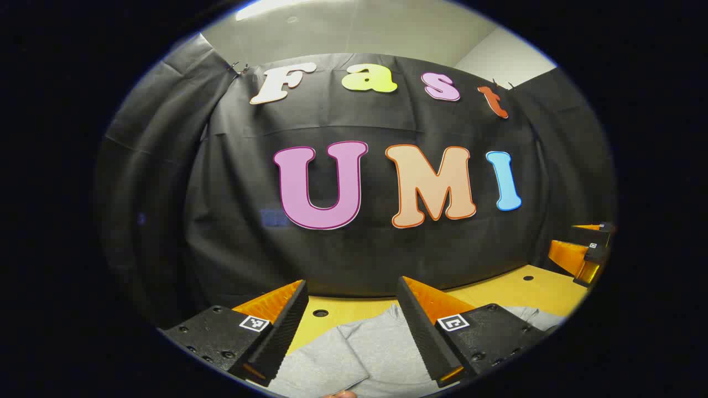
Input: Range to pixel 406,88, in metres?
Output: 0.604 metres
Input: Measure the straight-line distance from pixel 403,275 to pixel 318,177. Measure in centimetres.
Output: 49.1 centimetres
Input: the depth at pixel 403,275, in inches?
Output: 22.4 inches
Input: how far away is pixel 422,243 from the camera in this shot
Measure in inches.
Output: 22.4 inches
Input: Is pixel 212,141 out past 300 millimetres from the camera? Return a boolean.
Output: true
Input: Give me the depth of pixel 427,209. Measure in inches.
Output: 22.4 inches
